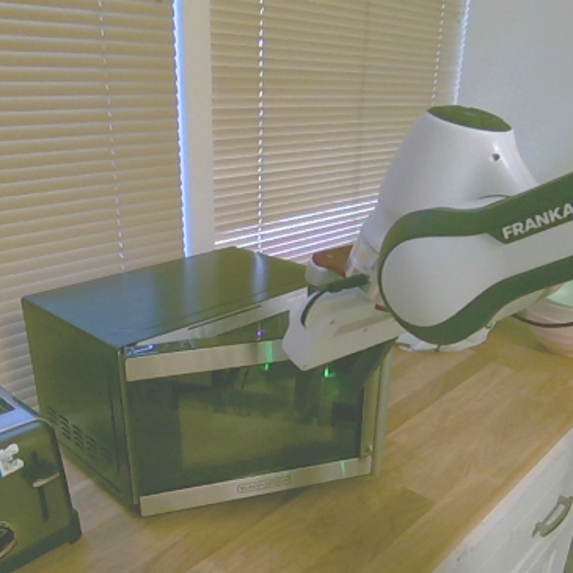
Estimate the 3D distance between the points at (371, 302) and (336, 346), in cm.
5.4
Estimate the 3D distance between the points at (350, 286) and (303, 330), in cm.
5.9
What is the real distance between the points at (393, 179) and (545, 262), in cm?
18.2
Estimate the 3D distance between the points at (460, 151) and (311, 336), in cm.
20.0
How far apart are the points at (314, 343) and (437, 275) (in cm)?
17.4
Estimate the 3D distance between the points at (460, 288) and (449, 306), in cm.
1.6
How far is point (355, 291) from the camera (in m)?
0.588
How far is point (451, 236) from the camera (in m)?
0.420
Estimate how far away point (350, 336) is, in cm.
61.5
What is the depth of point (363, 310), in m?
0.591
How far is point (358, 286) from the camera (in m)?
0.581
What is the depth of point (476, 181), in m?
0.498
